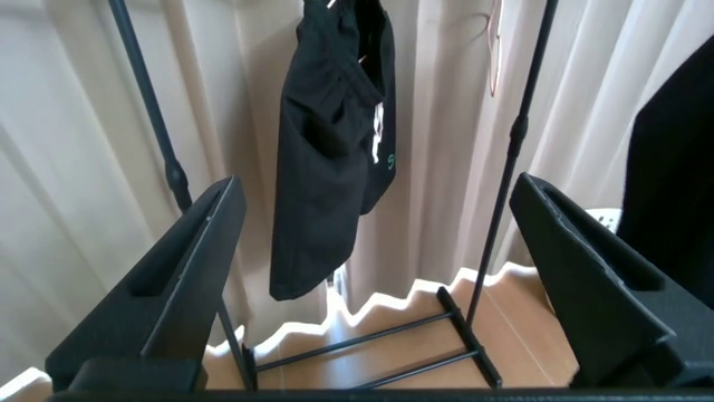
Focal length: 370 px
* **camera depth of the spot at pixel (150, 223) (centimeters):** 96.7
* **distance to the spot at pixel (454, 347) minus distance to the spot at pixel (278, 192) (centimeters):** 71.5
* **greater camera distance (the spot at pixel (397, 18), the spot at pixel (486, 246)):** spot at pixel (486, 246)
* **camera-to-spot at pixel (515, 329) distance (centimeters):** 131.1
